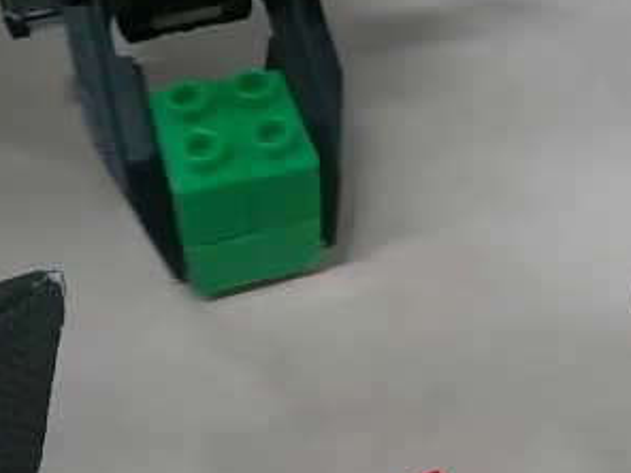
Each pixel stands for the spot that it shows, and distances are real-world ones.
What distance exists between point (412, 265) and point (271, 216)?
0.04 m

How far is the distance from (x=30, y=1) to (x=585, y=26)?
0.521ft

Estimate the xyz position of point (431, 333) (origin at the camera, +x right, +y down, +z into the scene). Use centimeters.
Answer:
(2.6, 2.2, 19.2)

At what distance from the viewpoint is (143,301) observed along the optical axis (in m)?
0.20

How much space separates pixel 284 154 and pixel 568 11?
0.422 feet

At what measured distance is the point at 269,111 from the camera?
180mm

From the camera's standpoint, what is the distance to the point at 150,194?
7.13 inches

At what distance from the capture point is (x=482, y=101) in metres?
0.23

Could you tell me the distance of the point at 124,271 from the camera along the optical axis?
203mm

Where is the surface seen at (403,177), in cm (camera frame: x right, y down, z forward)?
(2.3, -1.5, 21.9)

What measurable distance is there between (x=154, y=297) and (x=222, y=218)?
36 millimetres

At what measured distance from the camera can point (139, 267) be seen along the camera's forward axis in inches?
8.02

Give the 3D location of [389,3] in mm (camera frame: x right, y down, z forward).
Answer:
(23, -72, 259)

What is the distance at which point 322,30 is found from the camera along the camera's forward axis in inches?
7.65

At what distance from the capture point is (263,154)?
0.17 metres

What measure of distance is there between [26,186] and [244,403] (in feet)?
0.29

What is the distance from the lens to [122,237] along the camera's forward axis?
0.686 feet
